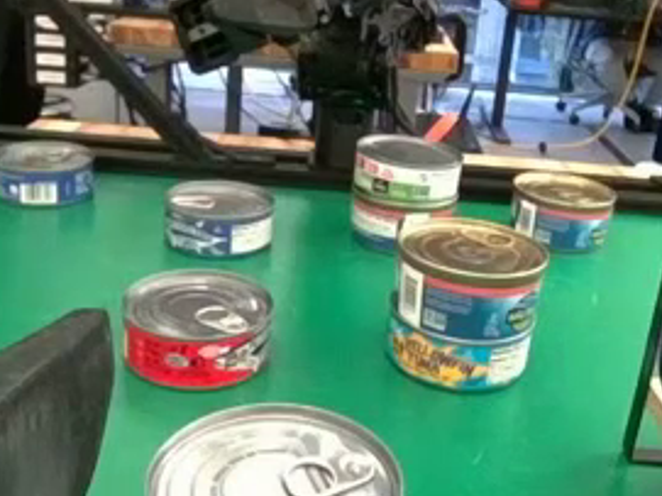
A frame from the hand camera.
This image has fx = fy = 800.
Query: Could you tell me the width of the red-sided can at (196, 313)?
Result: 7.7 cm
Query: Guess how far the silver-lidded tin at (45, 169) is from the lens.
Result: 67.2 cm
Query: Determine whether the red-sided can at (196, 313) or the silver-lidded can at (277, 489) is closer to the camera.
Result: The silver-lidded can
